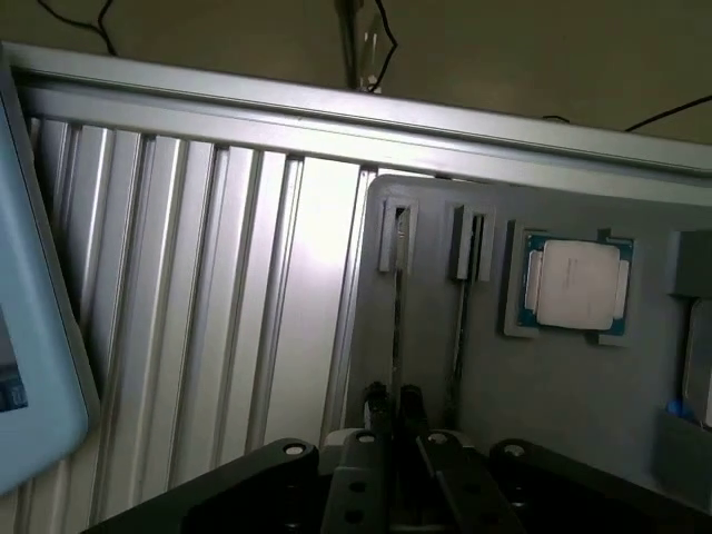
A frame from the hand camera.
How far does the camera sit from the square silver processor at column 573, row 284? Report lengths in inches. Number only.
8.3
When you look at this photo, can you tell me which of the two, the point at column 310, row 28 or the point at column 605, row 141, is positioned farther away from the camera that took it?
point at column 310, row 28
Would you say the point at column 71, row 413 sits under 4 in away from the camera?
no
